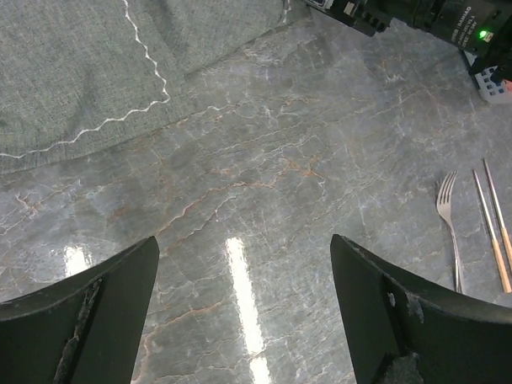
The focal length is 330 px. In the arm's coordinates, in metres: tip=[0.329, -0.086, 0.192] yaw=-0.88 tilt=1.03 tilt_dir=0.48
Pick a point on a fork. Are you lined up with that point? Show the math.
Fork: at (443, 204)
Spot straight below the gripper: (184, 243)
Offset right in the picture ≈ 0.346 m
Offset up in the picture ≈ 0.049 m
Picture right, in the arm's axes = (cos(yaw), sin(yaw)) = (cos(-0.88), sin(-0.88)) = (0.637, -0.771)
Picture up, in the arm's axes = (-sin(yaw), cos(yaw)) = (0.771, 0.637)
Move = offset right × picture right + offset up × picture up = 0.346 × (0.637, -0.771) + 0.049 × (0.771, 0.637) = (0.258, -0.236) m
Target = tip + move = (0.329, -0.086) + (0.258, -0.236) = (0.587, -0.322) m
Length of the move = √(0.258² + (-0.236)²) = 0.350 m
Lined up (within 0.02 m)? 0.350 ≥ 0.02, so no
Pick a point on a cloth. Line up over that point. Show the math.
Cloth: at (77, 77)
Spot straight below the gripper: (184, 243)
Offset right in the picture ≈ -0.101 m
Offset up in the picture ≈ 0.150 m
Picture right, in the arm's axes = (cos(yaw), sin(yaw)) = (cos(-0.88), sin(-0.88)) = (0.637, -0.771)
Picture up, in the arm's axes = (-sin(yaw), cos(yaw)) = (0.771, 0.637)
Move = offset right × picture right + offset up × picture up = -0.101 × (0.637, -0.771) + 0.150 × (0.771, 0.637) = (0.051, 0.173) m
Target = tip + move = (0.329, -0.086) + (0.051, 0.173) = (0.380, 0.087) m
Length of the move = √(0.051² + 0.173²) = 0.180 m
Lined up already (within 0.02 m)? 0.180 ≥ 0.02, so no
